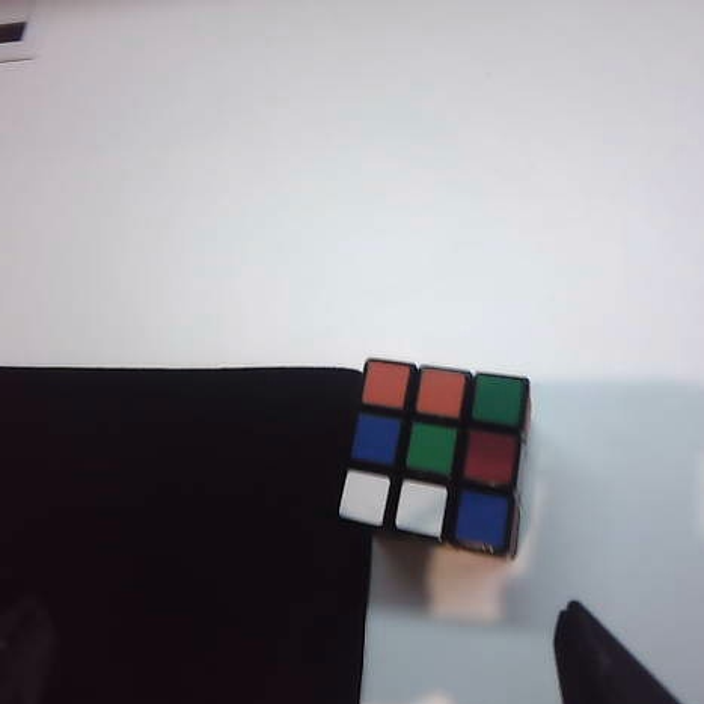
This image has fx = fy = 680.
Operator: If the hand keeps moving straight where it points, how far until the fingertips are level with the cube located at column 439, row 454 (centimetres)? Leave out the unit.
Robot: 11.6
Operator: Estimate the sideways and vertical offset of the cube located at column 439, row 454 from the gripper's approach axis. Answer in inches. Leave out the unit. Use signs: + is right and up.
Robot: [+1.2, -2.5]
